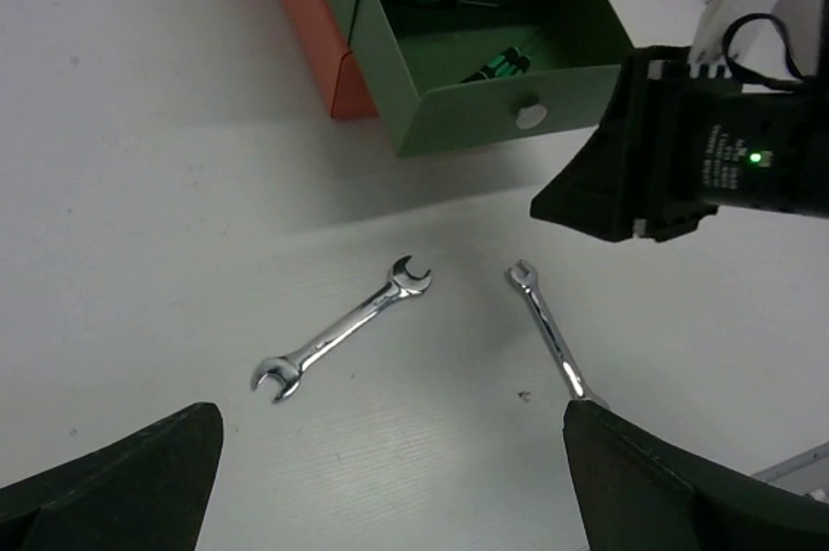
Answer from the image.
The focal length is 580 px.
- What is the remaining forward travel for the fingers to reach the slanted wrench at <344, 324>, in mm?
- 185 mm from the fingertips.
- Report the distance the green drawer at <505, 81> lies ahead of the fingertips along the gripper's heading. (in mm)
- 257 mm more.
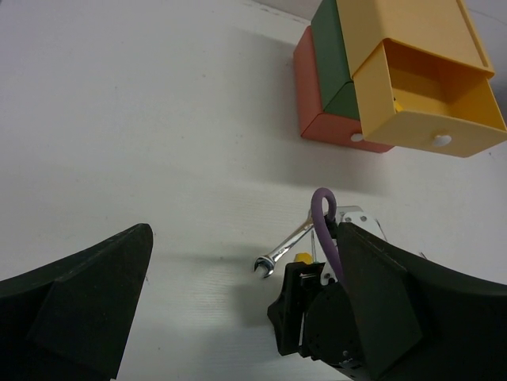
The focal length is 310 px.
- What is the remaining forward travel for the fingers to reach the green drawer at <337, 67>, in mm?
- 333 mm from the fingertips.
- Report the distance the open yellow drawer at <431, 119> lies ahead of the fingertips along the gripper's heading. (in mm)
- 191 mm more.
